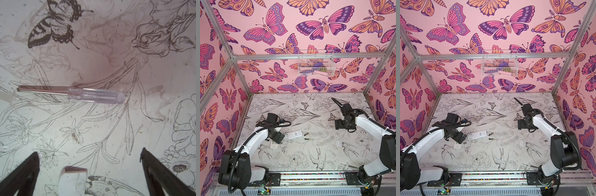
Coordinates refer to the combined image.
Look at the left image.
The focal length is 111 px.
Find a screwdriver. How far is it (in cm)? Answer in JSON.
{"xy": [85, 94], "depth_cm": 15.7}
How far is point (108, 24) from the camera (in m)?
0.142
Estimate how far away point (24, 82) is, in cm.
15.3
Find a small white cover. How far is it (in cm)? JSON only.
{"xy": [73, 179], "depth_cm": 17.4}
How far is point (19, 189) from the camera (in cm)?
7.0
